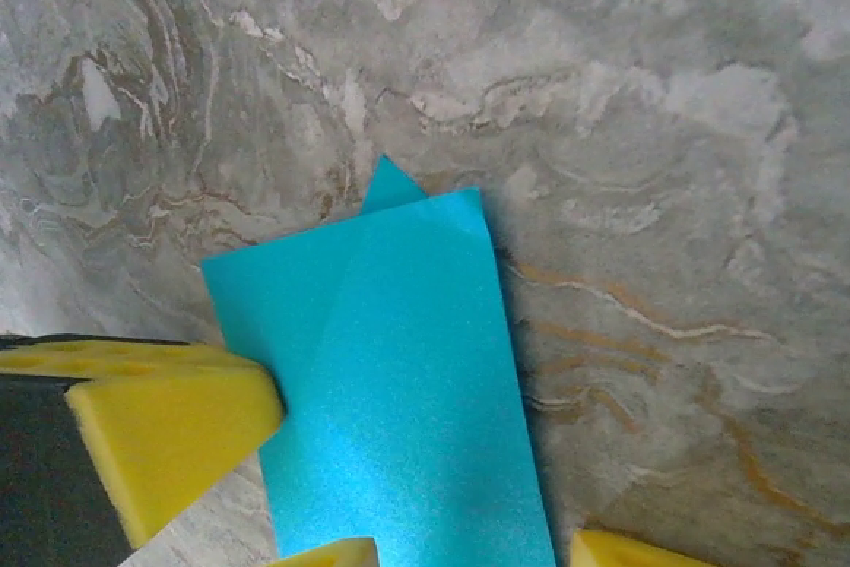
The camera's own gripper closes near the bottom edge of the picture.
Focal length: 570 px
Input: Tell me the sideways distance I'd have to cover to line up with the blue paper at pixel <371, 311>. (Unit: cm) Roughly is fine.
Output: Left: 2 centimeters
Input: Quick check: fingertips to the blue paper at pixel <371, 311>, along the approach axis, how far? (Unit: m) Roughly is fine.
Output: Approx. 0.03 meters
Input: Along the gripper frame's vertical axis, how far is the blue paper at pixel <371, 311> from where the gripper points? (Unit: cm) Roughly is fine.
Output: Up: 3 centimeters
